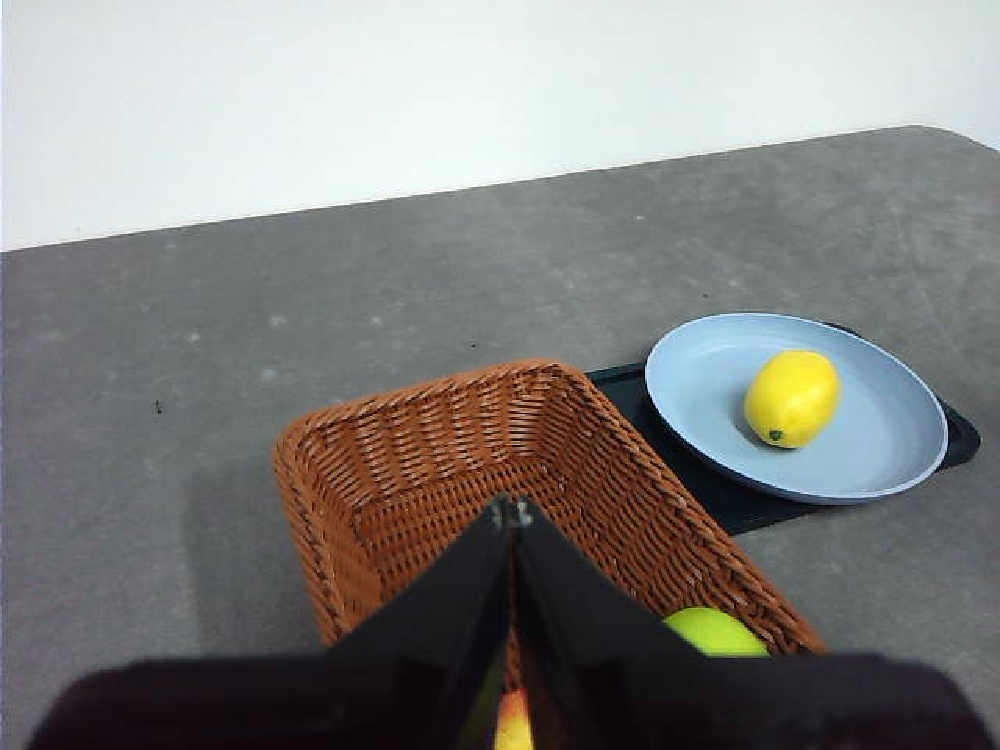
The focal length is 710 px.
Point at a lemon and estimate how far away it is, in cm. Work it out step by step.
Location: (792, 397)
Endpoints: (757, 433), (830, 361)
Size in the image = √((830 − 757)² + (433 − 361)²) = 103 px
Real size ≈ 7.2 cm
Depth = focal length × real size / size in the image = 710 × 7.2 / 103 = 49.6 cm
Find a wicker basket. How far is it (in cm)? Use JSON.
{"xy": [386, 475], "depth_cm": 43.6}
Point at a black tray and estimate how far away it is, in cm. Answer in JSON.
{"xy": [738, 507], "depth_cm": 44.7}
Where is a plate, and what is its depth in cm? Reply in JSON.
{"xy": [883, 444], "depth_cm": 49.6}
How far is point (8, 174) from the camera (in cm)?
61.6
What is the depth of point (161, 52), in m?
0.611
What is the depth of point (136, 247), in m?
0.677
